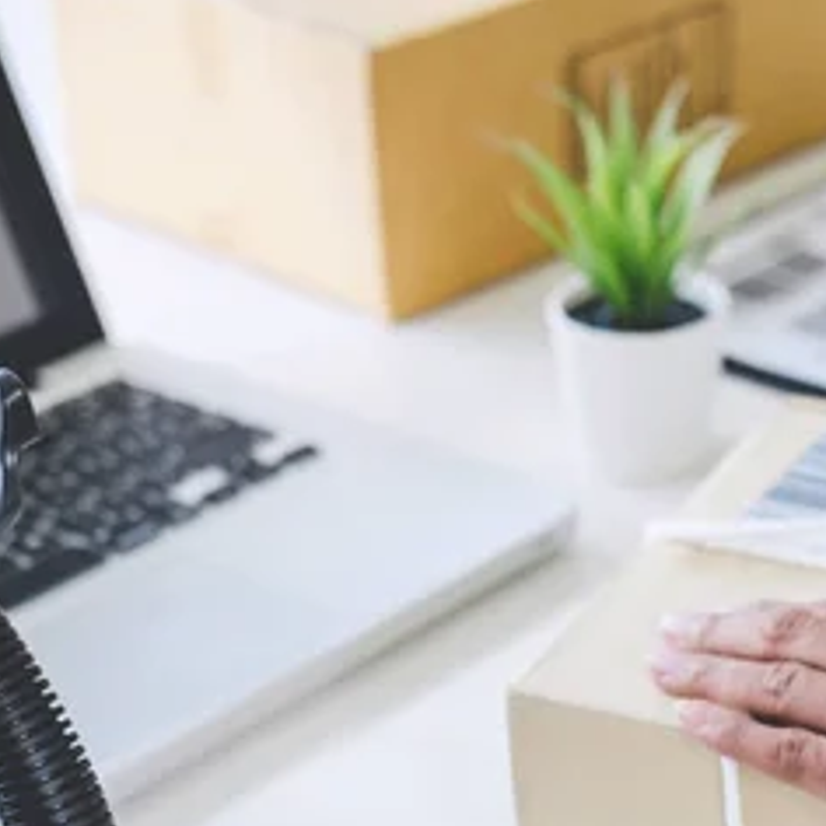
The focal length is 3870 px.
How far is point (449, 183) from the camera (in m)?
1.51
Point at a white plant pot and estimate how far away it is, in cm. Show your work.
Pixel: (642, 386)
Edge pixels: (645, 481), (680, 281)
Apparent span = √((680 − 645)² + (481 − 281)²) = 203 px
Actual span ≈ 7.1 cm
Depth = focal length × actual span ÷ apparent span = 3870 × 7.1 ÷ 203 = 135.4 cm
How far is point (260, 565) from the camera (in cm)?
129.0
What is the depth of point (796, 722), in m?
1.10
